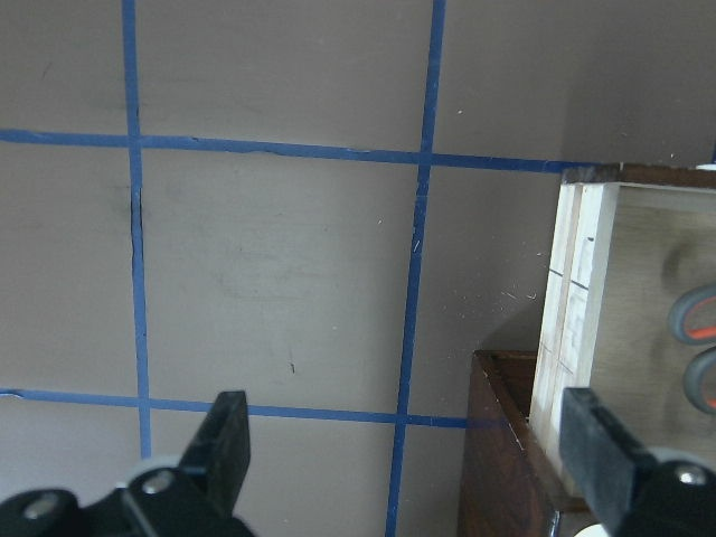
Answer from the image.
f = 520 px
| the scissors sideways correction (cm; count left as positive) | -19 |
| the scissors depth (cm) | 33 |
